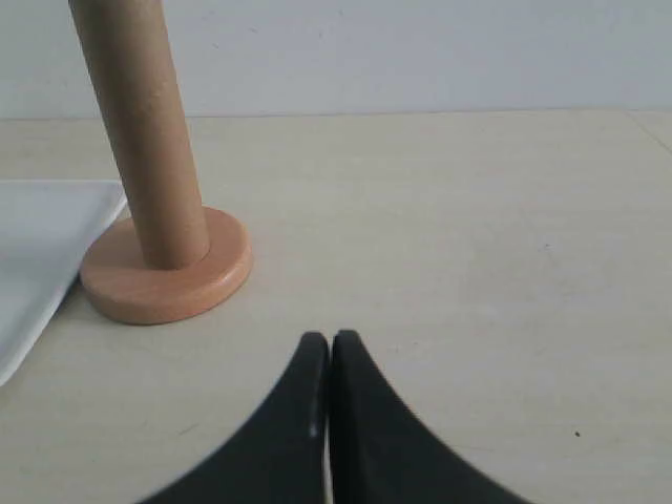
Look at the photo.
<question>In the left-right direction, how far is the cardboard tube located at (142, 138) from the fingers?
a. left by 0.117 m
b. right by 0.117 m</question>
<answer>a</answer>
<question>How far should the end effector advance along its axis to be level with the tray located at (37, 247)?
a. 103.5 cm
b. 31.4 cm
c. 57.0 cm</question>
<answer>b</answer>
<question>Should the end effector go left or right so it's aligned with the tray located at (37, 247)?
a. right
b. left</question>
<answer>b</answer>
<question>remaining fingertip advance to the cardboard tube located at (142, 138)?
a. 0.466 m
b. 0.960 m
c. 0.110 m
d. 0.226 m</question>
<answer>d</answer>
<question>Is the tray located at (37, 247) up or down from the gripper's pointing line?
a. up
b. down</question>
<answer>b</answer>
